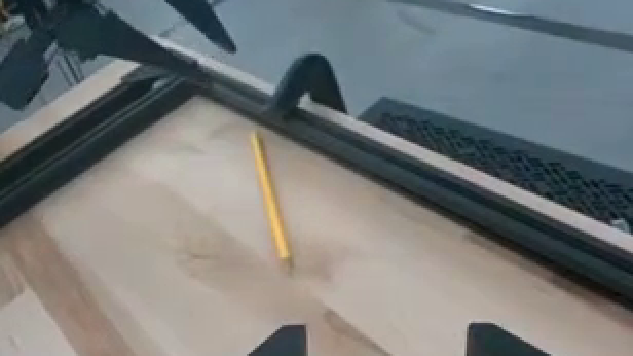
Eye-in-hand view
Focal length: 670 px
### How do pixel x=533, y=99 and pixel x=430, y=44 compare, which is closer to the camera?
(1) pixel x=430, y=44
(2) pixel x=533, y=99
2

### In this image, which is closer: pixel x=3, y=223 or pixel x=286, y=23?
(1) pixel x=286, y=23
(2) pixel x=3, y=223
2

### Tell me how far into the scene pixel x=510, y=31 sits, measured from the camera.
(1) 4.50m
(2) 2.30m
2

### How far is pixel x=516, y=254 from where the picture was taken?
(1) 0.26m
(2) 0.39m
2

### Depth estimate for pixel x=631, y=317, please.
(1) 0.33m
(2) 0.22m
1

### Judging from the image, how far is pixel x=510, y=31 from pixel x=631, y=317?
(1) 0.97m
(2) 0.45m
(3) 2.10m
(4) 0.21m
3

